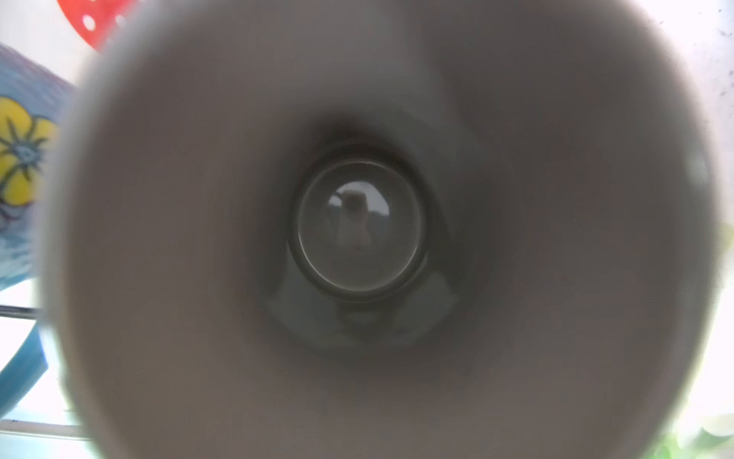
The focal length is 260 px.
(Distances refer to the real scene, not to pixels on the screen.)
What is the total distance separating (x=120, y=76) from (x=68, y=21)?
5.69 inches

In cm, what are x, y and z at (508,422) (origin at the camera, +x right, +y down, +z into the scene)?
(3.8, 4.3, 6.6)

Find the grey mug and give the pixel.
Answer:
(358, 227)

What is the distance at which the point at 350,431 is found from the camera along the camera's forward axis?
74 millimetres

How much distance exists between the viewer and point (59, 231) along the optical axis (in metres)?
0.043

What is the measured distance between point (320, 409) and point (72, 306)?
0.063 m

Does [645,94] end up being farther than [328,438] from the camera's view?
No

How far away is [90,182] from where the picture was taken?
48 mm

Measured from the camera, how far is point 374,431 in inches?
2.94

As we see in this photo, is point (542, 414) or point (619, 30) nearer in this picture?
point (619, 30)

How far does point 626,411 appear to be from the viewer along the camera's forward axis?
0.047m

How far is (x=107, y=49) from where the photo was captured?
0.046 meters

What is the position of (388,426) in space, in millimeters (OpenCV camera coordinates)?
(8, 46, 68)

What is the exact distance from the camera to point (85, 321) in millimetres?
48

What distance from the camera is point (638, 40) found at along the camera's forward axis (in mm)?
38

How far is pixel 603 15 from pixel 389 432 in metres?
0.087

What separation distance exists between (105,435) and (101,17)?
172 millimetres
